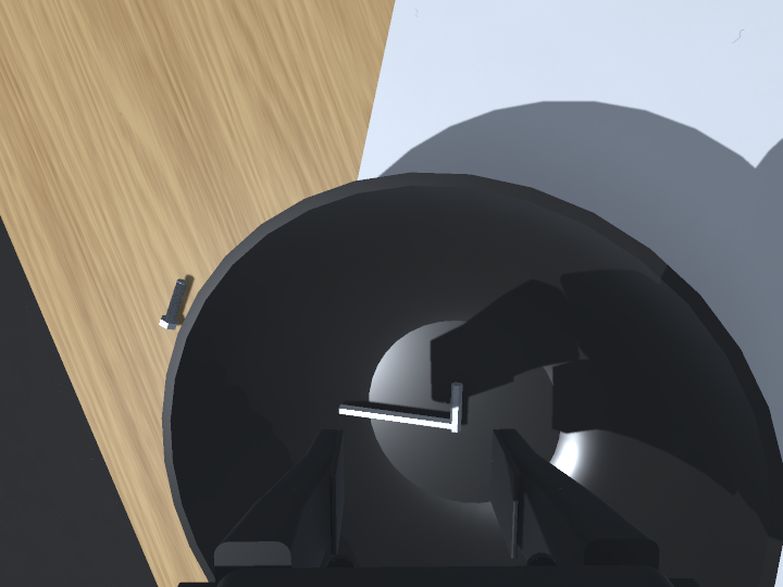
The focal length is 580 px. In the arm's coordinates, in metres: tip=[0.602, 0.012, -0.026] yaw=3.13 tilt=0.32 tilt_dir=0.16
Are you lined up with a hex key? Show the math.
Hex key: pixel (414, 419)
Going straight down, the gripper lands at: (442, 418)
Error right in the picture ~ -0.009 m
Error up in the picture ~ -0.001 m
Picture right, in the arm's axes = (cos(yaw), sin(yaw)) = (cos(3.13), sin(3.13)) = (-1.000, 0.012)
Picture up, in the arm's axes = (-sin(yaw), cos(yaw)) = (-0.012, -1.000)
Move = error right * picture right + error up * picture up = -0.009 * (-1.000, 0.012) + (-0.001) * (-0.012, -1.000) = (0.009, 0.001) m
Goal = tip + move = (0.602, 0.012) + (0.009, 0.001) = (0.611, 0.013) m
Length of the move = sqrt(0.009**2 + 0.001**2) = 0.009 m
Lined up (within 0.02 m)? 0.009 < 0.02, so yes
